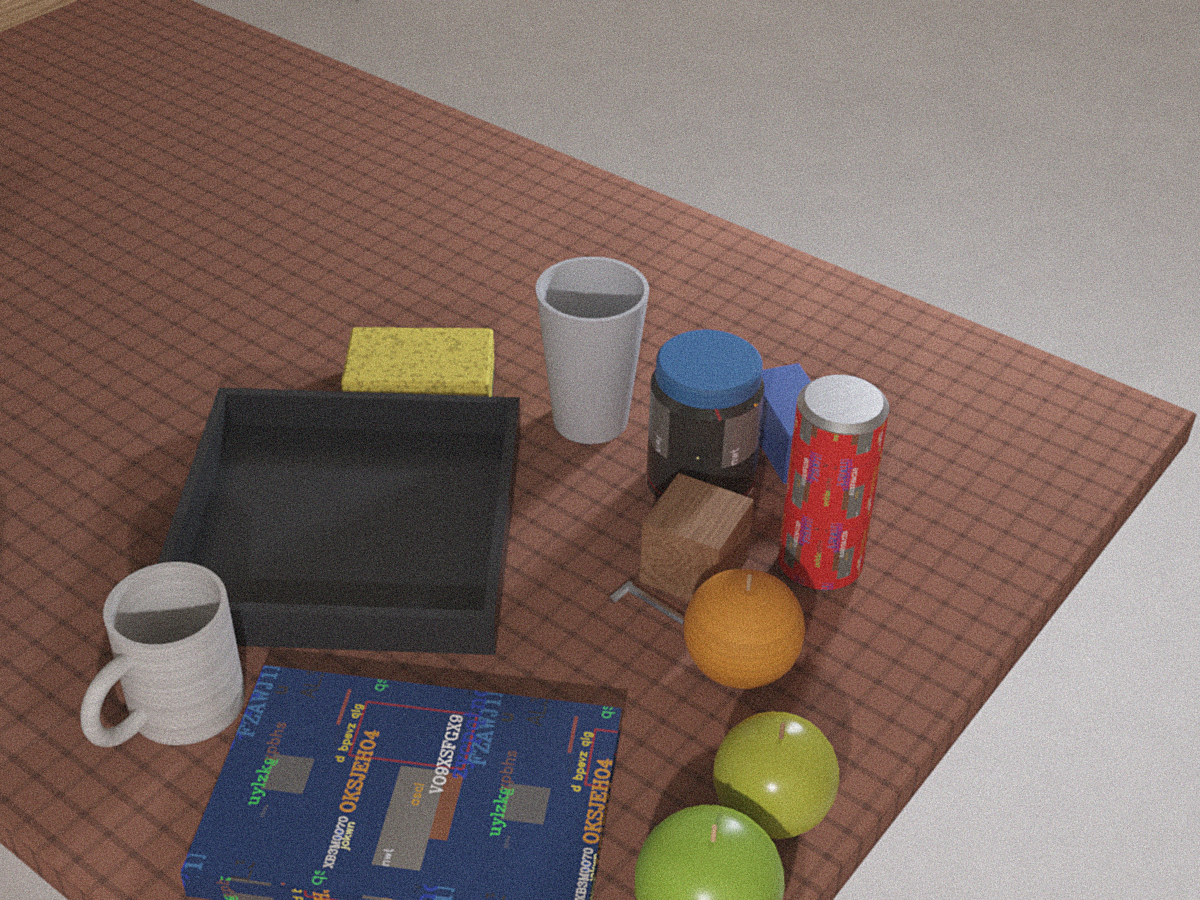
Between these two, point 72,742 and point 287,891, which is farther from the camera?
point 72,742

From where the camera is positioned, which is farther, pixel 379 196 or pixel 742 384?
pixel 379 196

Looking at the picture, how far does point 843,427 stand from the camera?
0.901m

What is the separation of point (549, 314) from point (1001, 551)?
0.326 m

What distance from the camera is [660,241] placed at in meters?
1.286

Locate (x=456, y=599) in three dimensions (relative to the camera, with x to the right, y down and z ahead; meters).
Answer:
(-0.088, 0.091, 0.973)

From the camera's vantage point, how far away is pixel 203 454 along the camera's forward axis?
103.1cm

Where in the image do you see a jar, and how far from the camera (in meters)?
(705, 412), 0.979 meters

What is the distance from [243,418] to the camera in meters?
1.093

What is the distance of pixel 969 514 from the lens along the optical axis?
104.3 centimetres

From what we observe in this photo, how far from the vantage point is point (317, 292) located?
1.224m

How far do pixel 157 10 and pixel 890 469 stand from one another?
36.90 inches

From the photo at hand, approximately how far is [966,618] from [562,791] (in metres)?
0.286

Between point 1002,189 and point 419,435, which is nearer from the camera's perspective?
point 419,435

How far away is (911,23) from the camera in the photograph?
10.100 ft

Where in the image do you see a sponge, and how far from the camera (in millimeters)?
[420, 361], 1102 millimeters

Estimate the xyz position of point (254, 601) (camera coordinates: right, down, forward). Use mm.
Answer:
(-210, 92, 969)

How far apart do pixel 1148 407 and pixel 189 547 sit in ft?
2.185

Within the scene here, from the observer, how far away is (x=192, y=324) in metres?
1.190
